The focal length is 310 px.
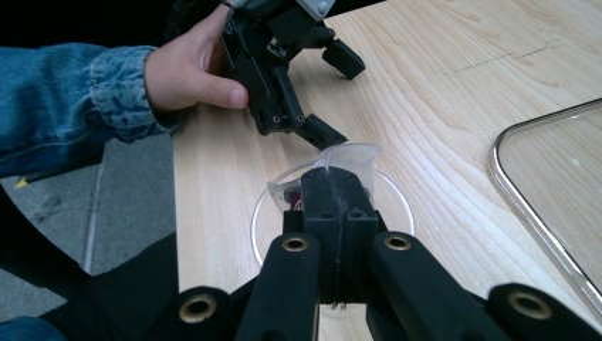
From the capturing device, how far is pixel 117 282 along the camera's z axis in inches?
14.77

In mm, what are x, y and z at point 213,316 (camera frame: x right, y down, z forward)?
(-15, 26, 54)

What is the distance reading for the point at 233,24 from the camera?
223mm

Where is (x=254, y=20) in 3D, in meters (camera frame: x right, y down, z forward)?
(-0.033, -0.107, 0.219)

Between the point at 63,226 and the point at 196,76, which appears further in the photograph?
the point at 63,226

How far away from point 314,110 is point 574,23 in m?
0.283

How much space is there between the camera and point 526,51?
0.996 ft

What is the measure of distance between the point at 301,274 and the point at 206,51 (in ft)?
0.776

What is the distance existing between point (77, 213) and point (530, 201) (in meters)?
1.317

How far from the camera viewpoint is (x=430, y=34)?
341mm

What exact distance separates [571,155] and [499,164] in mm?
56

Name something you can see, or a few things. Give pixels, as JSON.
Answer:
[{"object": "small clear plastic packet", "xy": [347, 157]}, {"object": "small clear cup", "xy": [398, 213]}]

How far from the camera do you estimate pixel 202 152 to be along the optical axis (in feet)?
0.964

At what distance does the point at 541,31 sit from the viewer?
316 mm

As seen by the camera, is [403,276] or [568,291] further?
[568,291]

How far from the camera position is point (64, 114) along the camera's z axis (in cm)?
25.2

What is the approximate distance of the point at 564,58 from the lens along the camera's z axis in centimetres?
29.1

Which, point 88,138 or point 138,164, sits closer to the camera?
point 88,138
